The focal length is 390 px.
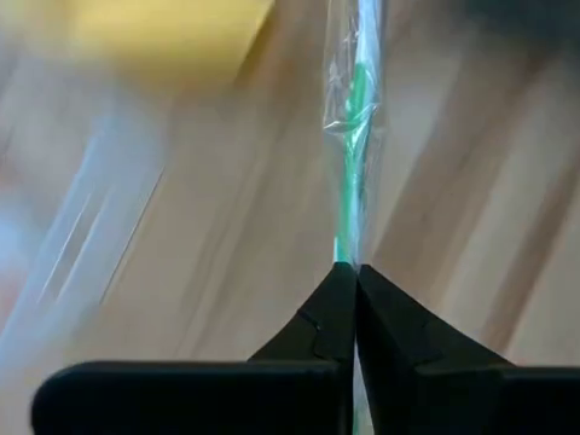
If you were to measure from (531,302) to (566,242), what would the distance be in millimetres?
38

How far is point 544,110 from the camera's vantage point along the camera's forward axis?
201mm

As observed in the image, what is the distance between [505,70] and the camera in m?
0.20

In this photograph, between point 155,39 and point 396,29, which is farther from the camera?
point 396,29

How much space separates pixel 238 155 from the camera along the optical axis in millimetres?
216

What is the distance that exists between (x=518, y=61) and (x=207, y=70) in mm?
164

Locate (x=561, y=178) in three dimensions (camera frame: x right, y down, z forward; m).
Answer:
(0.147, -0.021, 0.201)

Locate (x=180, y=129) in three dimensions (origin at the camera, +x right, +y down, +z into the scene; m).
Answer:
(-0.059, -0.048, 0.218)

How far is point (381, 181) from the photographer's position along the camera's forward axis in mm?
209

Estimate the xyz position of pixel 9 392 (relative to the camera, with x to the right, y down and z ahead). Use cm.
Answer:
(-15.7, 9.8, 22.7)

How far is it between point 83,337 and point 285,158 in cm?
15.0

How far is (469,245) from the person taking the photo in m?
0.20

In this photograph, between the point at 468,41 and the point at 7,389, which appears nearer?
the point at 468,41

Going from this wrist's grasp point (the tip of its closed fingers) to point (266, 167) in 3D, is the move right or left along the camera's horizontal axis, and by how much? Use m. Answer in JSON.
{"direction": "left", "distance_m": 0.030}

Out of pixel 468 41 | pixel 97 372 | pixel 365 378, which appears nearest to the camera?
pixel 97 372

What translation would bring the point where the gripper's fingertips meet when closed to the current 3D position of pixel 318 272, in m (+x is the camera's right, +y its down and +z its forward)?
(-0.002, 0.010, 0.104)

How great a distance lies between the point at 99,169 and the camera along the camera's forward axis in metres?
0.22

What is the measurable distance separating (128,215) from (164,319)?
6.0cm

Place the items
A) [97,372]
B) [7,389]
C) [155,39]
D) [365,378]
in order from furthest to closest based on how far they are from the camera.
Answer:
[7,389] → [155,39] → [365,378] → [97,372]

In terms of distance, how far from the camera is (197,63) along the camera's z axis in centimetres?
19.3

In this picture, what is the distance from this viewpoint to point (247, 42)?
181 mm

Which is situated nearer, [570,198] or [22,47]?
[570,198]

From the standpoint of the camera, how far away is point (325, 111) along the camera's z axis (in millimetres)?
212

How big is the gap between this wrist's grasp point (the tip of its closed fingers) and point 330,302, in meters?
0.03

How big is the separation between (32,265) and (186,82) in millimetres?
130

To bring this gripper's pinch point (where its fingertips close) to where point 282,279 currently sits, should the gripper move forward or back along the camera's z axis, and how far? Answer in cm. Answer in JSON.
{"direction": "forward", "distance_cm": 10.6}

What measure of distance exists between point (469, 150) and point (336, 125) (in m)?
0.07
